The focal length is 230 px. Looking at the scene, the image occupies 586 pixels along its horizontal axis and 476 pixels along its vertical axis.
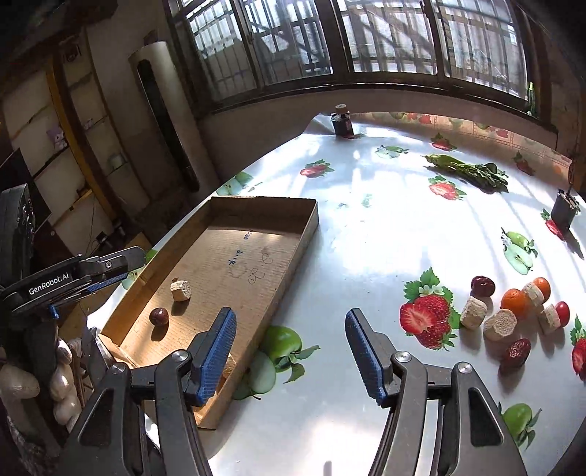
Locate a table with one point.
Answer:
(366, 227)

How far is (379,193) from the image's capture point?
0.347 metres

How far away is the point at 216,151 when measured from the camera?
1889 millimetres

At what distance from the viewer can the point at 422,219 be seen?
0.922 ft

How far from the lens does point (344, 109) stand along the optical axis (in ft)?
1.774

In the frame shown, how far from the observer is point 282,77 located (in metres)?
1.307

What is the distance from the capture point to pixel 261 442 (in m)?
0.140

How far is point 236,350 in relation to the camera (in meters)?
0.210

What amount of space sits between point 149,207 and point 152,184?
40.3cm

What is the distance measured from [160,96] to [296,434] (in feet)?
6.723

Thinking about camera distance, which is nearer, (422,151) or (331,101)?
(422,151)

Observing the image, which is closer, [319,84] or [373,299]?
[373,299]

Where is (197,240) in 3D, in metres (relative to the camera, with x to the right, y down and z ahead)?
(-0.158, -0.021, 0.362)

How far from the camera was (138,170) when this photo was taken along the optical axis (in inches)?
59.47

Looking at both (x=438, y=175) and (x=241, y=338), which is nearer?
(x=241, y=338)

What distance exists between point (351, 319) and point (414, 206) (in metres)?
0.279

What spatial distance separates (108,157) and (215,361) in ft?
6.759

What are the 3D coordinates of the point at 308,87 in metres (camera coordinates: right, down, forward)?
(0.124, -1.092, 1.190)

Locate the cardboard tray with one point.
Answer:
(308, 223)
